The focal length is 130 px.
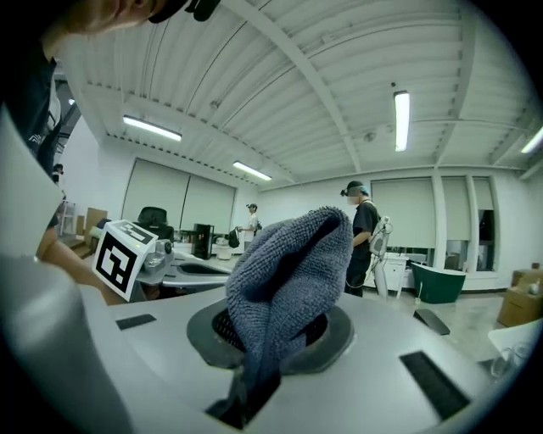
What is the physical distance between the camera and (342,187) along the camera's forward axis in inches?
126.52

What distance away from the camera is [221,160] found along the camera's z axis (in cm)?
340.7

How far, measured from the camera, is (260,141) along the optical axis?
2.495 metres

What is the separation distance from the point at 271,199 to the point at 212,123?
3282mm

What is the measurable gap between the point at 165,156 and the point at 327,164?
449.2 cm

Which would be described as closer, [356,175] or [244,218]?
[356,175]

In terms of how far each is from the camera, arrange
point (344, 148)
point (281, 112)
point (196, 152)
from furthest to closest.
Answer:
point (196, 152)
point (344, 148)
point (281, 112)

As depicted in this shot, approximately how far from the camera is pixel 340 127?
5.279ft

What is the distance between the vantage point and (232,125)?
6.661 ft

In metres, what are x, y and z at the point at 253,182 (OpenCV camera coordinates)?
(-0.772, -1.345, 5.003)

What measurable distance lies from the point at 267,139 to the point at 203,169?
255.2 cm

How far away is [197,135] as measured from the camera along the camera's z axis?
88.75 inches

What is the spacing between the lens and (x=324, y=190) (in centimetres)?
353.9

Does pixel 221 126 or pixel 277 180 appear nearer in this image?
pixel 221 126

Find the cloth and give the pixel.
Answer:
(287, 272)

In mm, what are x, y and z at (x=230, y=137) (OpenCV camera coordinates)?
(-867, -1617, 2327)

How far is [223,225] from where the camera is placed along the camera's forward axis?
14.820ft

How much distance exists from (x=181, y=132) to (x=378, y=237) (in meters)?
3.772
